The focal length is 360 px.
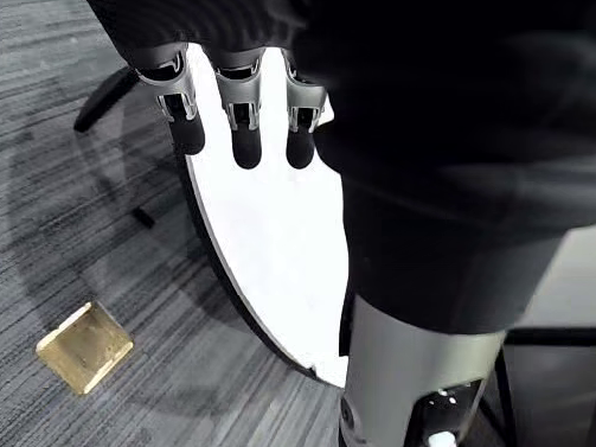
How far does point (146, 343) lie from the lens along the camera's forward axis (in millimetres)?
629

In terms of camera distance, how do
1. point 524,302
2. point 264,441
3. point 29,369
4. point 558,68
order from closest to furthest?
1. point 558,68
2. point 524,302
3. point 29,369
4. point 264,441

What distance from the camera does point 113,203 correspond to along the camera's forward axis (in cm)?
62.9

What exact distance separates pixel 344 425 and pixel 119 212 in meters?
0.617

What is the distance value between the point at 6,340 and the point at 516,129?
2.109 ft

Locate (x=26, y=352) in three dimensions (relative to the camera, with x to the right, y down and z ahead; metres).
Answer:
(-0.372, 0.177, 0.519)

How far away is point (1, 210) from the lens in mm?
524

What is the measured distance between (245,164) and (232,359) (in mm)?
649

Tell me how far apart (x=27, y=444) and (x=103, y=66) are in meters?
0.596

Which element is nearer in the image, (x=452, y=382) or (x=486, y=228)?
(x=486, y=228)

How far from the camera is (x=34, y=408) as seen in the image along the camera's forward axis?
51.5 centimetres

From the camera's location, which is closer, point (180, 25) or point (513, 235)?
point (513, 235)

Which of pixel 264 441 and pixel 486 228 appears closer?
pixel 486 228

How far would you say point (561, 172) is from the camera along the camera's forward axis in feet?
0.195

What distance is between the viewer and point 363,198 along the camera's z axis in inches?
2.55

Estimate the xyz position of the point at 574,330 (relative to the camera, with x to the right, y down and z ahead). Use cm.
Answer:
(81.2, 31.3, 102.8)

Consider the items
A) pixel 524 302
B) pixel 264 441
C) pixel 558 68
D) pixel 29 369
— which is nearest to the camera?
pixel 558 68

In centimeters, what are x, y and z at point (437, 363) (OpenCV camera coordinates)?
(3.2, 3.1, 8.1)

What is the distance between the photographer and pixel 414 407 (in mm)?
89

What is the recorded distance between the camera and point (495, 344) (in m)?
0.084

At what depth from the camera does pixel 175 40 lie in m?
0.091

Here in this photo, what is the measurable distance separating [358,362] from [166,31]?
94 millimetres

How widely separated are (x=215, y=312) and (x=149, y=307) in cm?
13.2
